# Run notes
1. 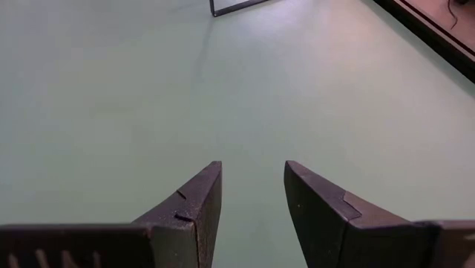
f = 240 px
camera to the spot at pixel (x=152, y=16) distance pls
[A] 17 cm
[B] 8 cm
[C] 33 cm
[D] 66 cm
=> C
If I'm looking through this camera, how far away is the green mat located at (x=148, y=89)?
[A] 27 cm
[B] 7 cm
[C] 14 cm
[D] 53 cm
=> A
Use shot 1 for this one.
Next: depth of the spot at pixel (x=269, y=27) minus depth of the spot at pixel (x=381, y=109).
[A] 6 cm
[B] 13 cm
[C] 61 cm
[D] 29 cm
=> A
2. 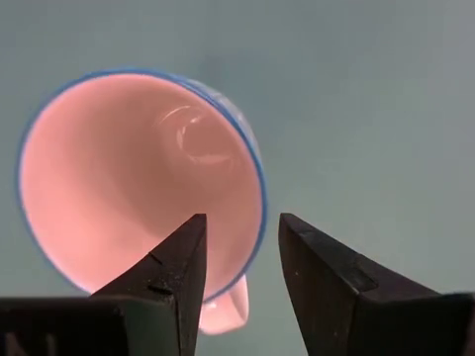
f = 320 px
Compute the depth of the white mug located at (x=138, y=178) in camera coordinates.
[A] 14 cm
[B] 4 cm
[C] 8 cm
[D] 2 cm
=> A
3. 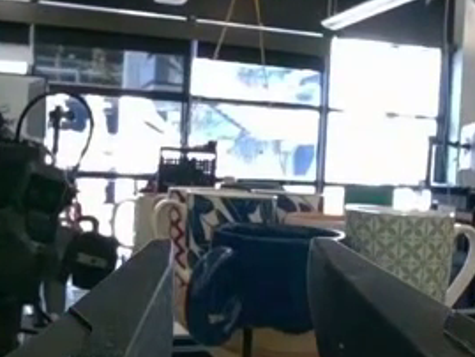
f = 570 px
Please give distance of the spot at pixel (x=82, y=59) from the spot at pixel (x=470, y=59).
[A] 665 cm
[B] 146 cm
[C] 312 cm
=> C
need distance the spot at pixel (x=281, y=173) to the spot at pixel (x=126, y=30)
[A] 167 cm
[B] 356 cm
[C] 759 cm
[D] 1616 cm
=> A
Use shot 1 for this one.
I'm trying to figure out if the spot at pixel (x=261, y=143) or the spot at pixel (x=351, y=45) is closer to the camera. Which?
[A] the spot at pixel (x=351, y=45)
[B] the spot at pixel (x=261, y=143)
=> B
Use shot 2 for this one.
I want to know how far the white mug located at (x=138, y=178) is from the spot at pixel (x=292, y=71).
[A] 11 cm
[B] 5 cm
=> A
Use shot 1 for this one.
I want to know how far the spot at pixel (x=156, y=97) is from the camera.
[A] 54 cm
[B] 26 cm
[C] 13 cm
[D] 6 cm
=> B
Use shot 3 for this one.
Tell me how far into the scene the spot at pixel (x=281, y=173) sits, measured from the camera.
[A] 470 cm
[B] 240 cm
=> A
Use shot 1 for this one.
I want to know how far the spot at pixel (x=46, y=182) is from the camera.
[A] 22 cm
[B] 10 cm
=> A
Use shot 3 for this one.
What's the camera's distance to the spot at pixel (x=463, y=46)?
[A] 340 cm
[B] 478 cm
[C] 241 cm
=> B
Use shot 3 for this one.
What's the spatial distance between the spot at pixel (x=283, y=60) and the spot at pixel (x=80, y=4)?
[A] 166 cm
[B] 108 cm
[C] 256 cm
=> A
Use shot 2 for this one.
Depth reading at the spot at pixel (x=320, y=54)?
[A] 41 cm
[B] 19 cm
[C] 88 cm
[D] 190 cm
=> B
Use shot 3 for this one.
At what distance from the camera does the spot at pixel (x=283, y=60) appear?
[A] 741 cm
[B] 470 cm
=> B
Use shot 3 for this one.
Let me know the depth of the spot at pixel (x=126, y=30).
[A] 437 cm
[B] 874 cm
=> A
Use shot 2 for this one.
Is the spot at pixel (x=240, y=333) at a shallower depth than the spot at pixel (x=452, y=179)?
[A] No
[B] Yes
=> A
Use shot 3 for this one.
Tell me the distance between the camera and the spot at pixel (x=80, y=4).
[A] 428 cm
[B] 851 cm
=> A
